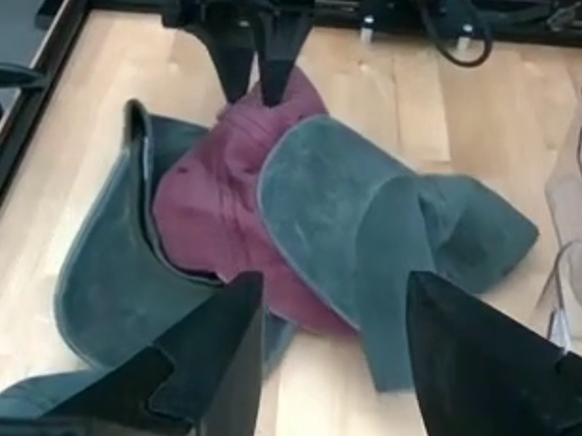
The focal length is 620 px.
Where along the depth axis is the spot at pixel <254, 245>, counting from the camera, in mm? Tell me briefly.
Looking through the camera, the spot at pixel <254, 245> is about 394 mm away.
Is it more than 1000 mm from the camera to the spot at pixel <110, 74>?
No.
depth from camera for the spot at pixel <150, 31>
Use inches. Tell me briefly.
The spot at pixel <150, 31> lies at roughly 25.7 in from the camera.
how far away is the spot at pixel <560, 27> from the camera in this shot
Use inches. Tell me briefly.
In this image, the depth of the spot at pixel <560, 27> is roughly 26.0 in.
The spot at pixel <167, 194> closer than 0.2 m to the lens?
No.
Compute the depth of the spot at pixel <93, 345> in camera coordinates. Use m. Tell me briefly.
Looking through the camera, the spot at pixel <93, 345> is about 0.412 m away.
